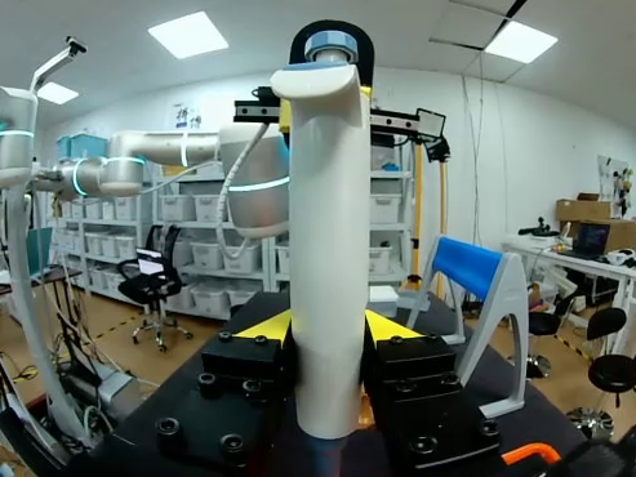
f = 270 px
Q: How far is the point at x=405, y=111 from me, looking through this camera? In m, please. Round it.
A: Approx. 2.5 meters.
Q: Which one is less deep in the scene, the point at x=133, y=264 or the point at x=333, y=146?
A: The point at x=333, y=146.
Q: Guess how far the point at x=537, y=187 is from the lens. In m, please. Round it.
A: Approx. 2.4 meters.
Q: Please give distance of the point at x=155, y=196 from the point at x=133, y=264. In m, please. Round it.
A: Approx. 0.7 meters.
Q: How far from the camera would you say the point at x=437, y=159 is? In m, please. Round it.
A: Approx. 2.1 meters.
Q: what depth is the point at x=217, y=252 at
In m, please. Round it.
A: Approx. 2.2 meters.
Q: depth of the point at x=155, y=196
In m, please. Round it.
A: Approx. 2.3 meters.
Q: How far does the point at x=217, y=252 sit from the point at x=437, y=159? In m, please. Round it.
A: Approx. 2.1 meters.
